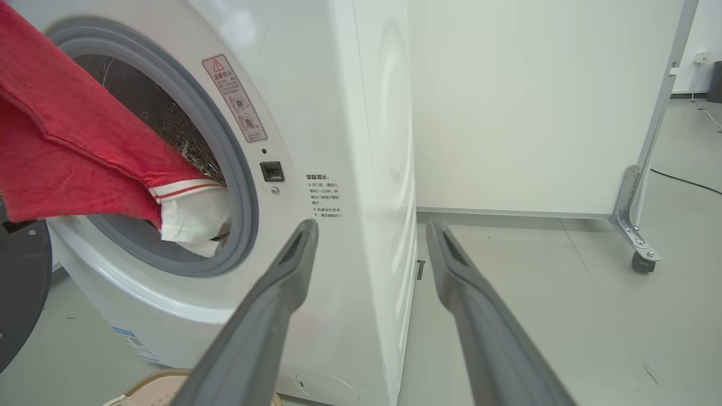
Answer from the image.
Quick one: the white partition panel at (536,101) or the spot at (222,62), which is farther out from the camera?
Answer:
white partition panel at (536,101)
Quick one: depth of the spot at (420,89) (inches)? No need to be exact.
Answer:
31
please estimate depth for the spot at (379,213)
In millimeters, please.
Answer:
331
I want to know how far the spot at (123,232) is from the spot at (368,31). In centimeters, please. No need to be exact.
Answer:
47
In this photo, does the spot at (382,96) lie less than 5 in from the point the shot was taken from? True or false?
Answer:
False
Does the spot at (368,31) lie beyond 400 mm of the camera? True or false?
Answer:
False
